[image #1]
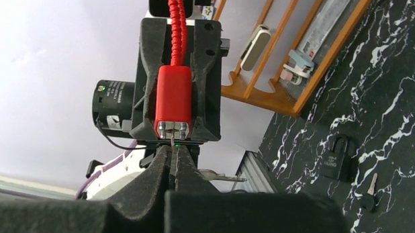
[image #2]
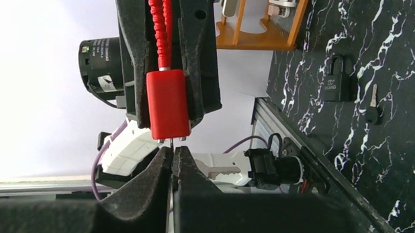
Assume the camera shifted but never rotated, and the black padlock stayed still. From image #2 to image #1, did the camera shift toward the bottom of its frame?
no
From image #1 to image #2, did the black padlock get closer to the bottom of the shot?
no
